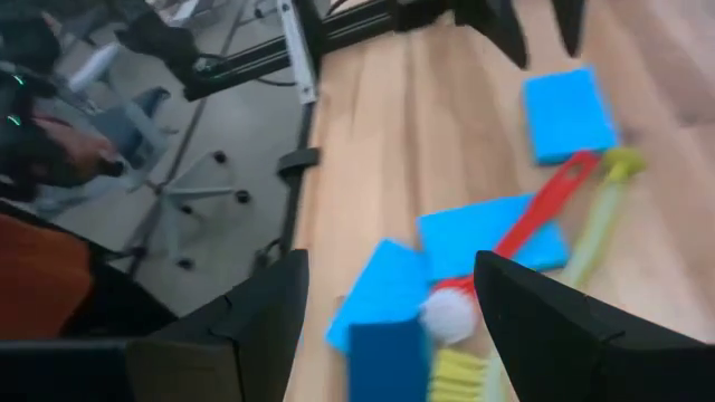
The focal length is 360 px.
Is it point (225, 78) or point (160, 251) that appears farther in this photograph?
point (160, 251)

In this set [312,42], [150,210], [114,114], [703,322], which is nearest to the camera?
[703,322]

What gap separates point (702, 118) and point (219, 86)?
627 millimetres

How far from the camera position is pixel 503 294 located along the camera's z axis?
87 millimetres

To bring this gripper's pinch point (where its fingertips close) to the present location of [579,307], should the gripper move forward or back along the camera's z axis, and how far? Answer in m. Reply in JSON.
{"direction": "back", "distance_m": 0.041}

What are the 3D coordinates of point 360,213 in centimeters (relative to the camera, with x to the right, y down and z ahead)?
(0.4, 0.9, 37.1)

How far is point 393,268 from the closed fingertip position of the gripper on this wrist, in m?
0.202

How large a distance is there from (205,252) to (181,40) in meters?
1.186

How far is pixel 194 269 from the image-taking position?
1.561 meters

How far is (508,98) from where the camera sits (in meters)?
0.376

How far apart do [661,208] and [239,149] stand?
1900mm

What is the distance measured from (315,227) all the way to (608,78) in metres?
0.323

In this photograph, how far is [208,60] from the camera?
2.020 ft

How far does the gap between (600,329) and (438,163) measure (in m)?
0.316

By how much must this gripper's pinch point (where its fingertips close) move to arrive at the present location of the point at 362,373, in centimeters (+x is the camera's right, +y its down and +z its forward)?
(-0.6, 10.6, 15.6)

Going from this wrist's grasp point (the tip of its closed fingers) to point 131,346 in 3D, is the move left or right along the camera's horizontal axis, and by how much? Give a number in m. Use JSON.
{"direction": "left", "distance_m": 0.033}

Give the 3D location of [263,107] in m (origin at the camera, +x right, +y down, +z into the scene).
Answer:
(-0.540, -0.561, 2.082)

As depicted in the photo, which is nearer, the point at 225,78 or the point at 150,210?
the point at 225,78

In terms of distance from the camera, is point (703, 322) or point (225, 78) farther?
point (225, 78)

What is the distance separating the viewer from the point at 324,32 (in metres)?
0.548

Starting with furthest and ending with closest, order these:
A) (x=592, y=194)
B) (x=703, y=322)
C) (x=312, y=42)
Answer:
1. (x=312, y=42)
2. (x=592, y=194)
3. (x=703, y=322)

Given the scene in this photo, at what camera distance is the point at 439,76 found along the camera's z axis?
0.436m

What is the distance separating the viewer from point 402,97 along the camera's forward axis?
44.1 cm

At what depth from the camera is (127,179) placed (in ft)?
4.091

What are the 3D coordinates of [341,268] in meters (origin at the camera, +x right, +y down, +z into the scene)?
(-0.014, 0.061, 0.345)

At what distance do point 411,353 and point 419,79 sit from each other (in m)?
0.325

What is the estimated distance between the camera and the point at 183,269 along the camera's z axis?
158.9cm
